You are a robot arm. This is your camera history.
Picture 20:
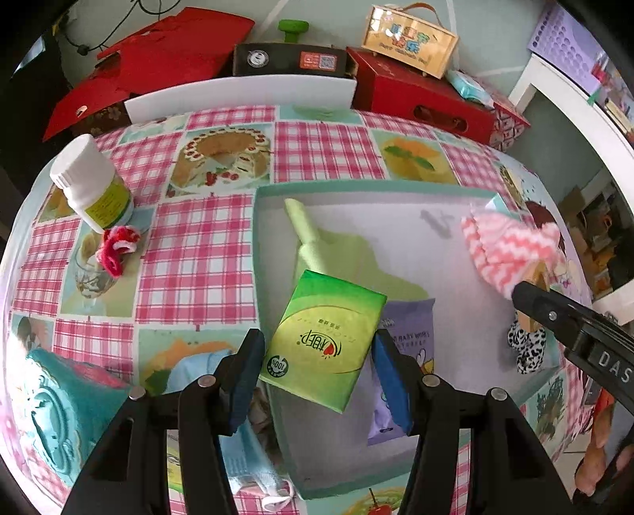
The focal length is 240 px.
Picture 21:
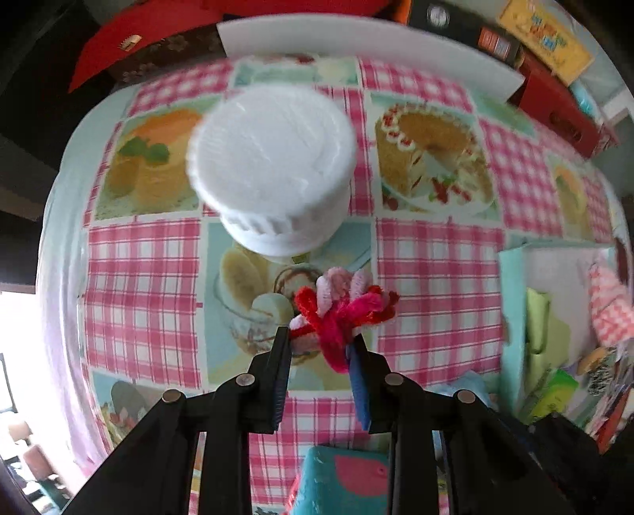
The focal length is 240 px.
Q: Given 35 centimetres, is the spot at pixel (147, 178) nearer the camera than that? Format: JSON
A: {"result": true}
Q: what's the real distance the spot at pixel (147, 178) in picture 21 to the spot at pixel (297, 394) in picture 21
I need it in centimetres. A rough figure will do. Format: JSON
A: {"result_cm": 20}
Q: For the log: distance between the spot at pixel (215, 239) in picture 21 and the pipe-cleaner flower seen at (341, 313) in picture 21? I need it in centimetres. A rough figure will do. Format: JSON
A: {"result_cm": 11}
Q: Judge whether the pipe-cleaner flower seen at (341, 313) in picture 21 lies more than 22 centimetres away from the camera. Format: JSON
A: {"result": false}
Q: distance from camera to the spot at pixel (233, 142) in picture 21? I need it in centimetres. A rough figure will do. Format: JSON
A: {"result_cm": 6}
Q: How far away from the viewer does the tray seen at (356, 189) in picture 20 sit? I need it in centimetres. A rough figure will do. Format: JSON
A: {"result_cm": 21}
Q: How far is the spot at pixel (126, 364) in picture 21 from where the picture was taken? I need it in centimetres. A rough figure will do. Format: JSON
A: {"result_cm": 14}
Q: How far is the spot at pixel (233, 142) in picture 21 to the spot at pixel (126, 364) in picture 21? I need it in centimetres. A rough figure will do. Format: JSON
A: {"result_cm": 18}
